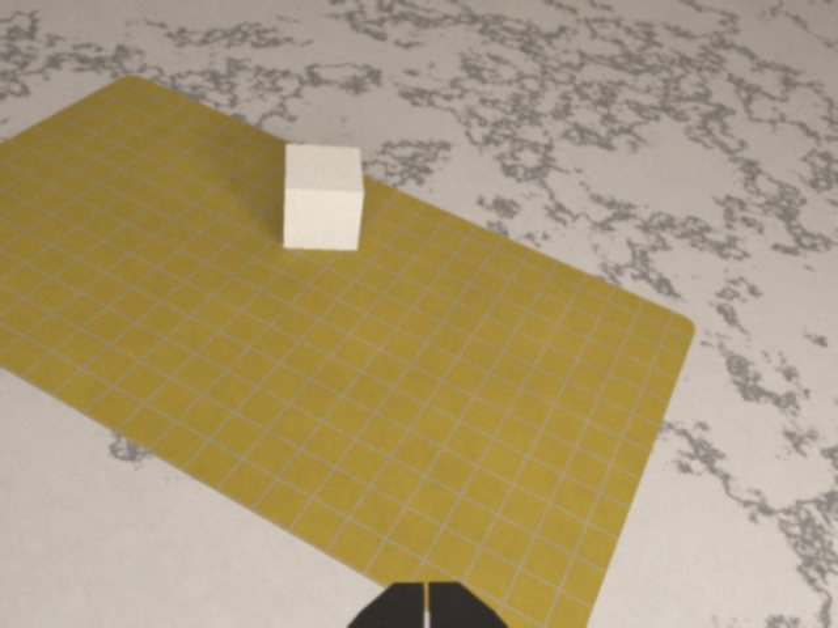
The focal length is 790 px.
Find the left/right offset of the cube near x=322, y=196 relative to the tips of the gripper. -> 2 in to the left
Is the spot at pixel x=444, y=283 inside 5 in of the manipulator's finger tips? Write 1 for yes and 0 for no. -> 0
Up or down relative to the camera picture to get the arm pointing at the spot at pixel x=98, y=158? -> up
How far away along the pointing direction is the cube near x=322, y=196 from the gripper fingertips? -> 9 in
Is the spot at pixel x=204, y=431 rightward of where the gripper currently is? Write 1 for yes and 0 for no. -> 0
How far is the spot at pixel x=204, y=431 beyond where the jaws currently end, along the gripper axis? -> 6 in
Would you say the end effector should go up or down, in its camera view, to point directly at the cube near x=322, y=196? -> up
